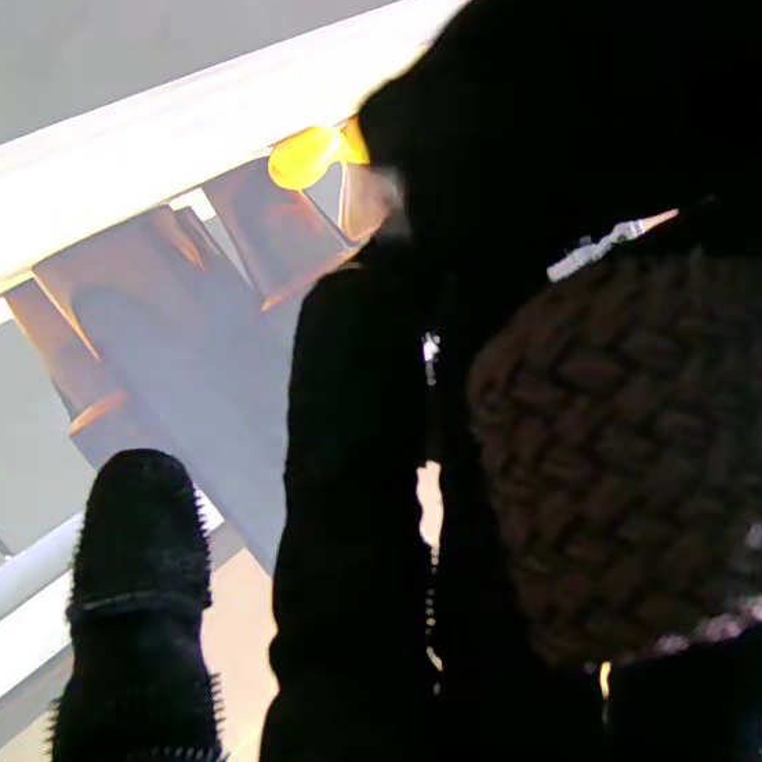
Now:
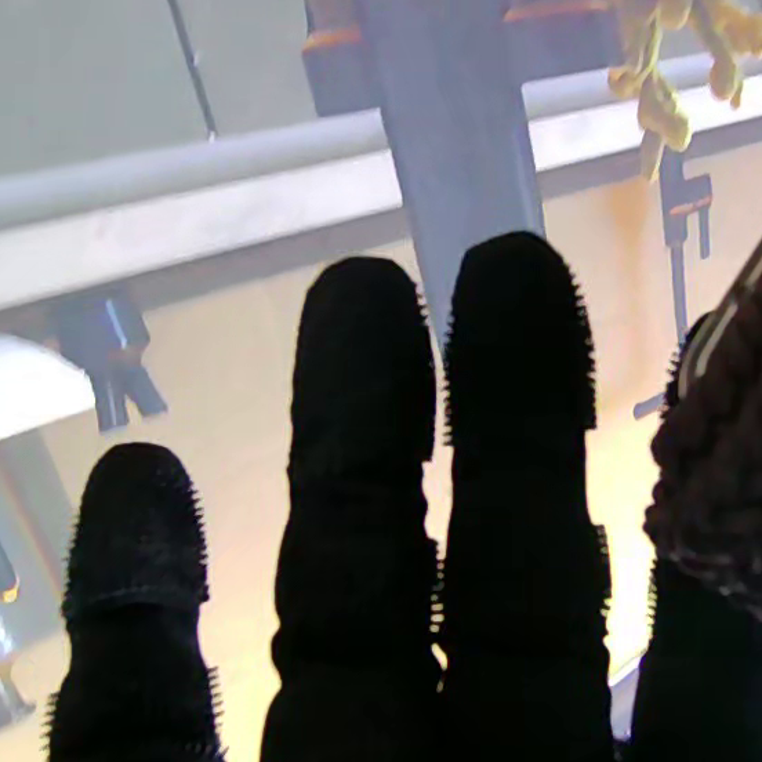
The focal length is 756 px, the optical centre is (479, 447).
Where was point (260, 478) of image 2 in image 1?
out of view
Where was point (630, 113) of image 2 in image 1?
hidden
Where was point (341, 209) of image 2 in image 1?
hidden
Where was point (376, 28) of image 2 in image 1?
[130, 380]
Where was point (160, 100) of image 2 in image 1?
out of view
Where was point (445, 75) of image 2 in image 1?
[215, 386]
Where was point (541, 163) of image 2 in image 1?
hidden
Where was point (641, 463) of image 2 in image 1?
hidden
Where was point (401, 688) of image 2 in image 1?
on the gripper
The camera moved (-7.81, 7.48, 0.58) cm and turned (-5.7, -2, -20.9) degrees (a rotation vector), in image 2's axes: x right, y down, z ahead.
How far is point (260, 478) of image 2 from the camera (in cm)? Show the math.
Match in image 1: out of view, so can't triangulate
Depth by eye ≈ 36.4 cm
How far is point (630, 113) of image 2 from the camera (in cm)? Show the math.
Match in image 1: hidden, so can't triangulate
Depth by eye ≈ 45.3 cm
